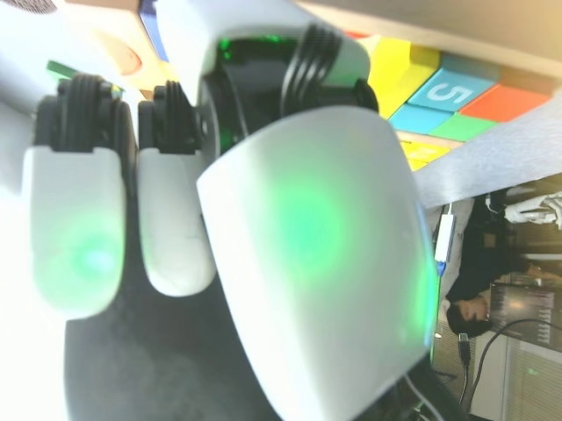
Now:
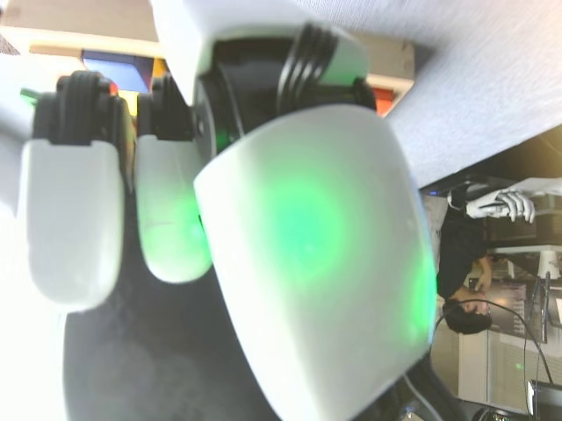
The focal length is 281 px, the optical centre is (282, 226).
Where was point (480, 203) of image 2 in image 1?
[522, 207]
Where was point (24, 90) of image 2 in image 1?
[51, 63]
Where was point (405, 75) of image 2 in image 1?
out of view
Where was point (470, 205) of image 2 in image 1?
[509, 209]
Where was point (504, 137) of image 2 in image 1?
out of view
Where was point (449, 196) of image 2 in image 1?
[488, 198]
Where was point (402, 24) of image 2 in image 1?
out of view
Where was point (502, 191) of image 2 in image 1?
[549, 197]
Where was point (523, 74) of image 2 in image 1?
out of view
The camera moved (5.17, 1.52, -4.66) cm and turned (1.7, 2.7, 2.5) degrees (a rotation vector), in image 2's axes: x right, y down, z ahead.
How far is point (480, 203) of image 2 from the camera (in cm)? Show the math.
Match in image 1: (522, 207)
Lens distortion: too large to triangulate
Depth by eye ≈ 108.6 cm
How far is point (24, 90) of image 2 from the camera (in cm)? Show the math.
Match in image 1: (51, 63)
Lens distortion: too large to triangulate
Depth by eye ≈ 23.6 cm
